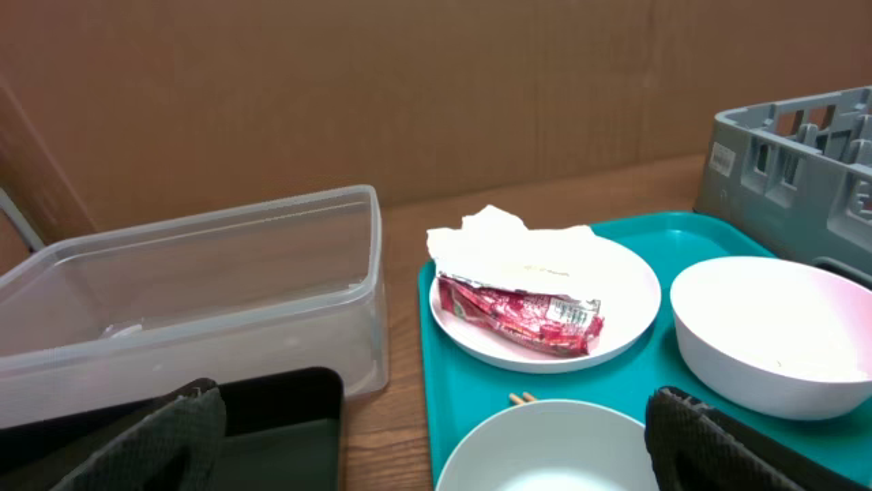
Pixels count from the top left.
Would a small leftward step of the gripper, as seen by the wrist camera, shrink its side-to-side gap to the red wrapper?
No.
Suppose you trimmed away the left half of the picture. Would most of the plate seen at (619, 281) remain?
Yes.
